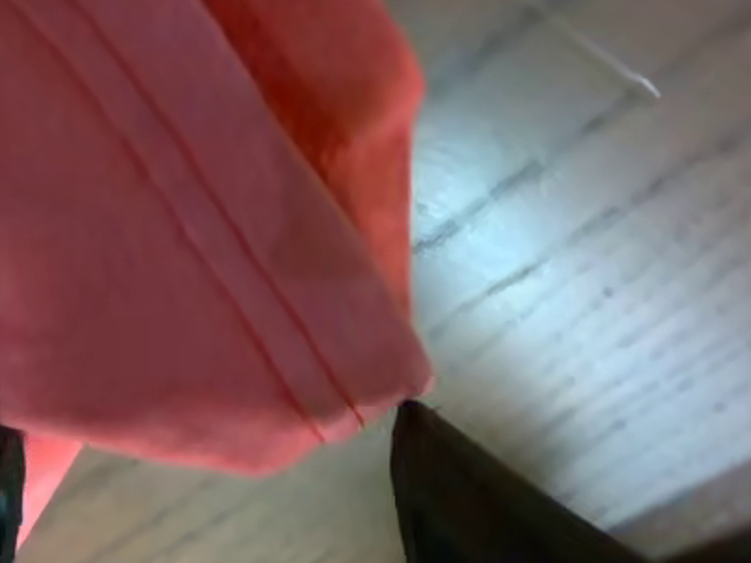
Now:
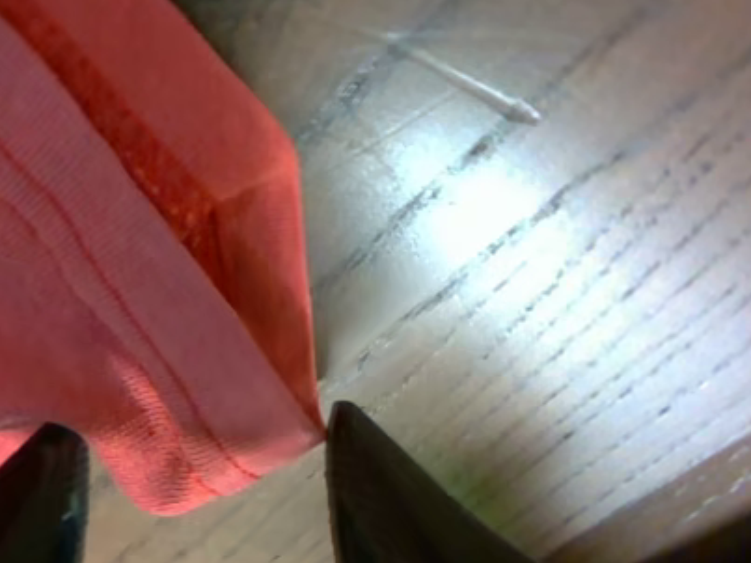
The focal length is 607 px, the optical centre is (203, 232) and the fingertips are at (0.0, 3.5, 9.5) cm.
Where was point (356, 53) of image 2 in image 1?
[494, 12]
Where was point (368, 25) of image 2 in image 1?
out of view
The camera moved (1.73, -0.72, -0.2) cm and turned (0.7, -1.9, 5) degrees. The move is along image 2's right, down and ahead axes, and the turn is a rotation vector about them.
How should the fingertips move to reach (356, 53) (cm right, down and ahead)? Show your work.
Same point in image 1: (494, 12)
Lens distortion: small
With the camera's turn undone = (494, 12) rotated by (-0.7, 1.9, -5) degrees = (497, -9)
Shift in x = 497 - 356 = 141 px
Pixels from centre = 497 - 203 = 294 px
Depth = (focal length * move right - pixels from centre * move ahead) / shift = (607 * 1.73 - 294 * (-0.2)) / 141 = (1050.11 - (-58.8)) / 141 = 1108.91 / 141 = 7.9 cm
Right of the camera = (x - centre x) * depth / focal length = (356 - 203) * 7.9 / 607 = 2.0 cm
Down from the camera = (y - centre y) * depth / focal length = (53 - 232) * 7.9 / 607 = -2.3 cm
Offset = (right, down, depth) - fingertips = (2.0, -2.3, 7.9) - (0.0, 3.5, 9.5) = (2.0, -5.8, -1.6) cm
Between the fingers? no
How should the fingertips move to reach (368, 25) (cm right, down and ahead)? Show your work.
Same point in image 1: out of view, so can't triangulate
Depth by eye ~ 7.6 cm
Right of the camera = (x - centre x) * depth / focal length = (368 - 203) * 7.6 / 607 = 2.1 cm
Down from the camera = (y - centre y) * depth / focal length = (25 - 232) * 7.6 / 607 = -2.6 cm
Offset = (right, down, depth) - fingertips = (2.1, -2.6, 7.6) - (0.0, 3.5, 9.5) = (2.1, -6.1, -1.9) cm
Between the fingers? no
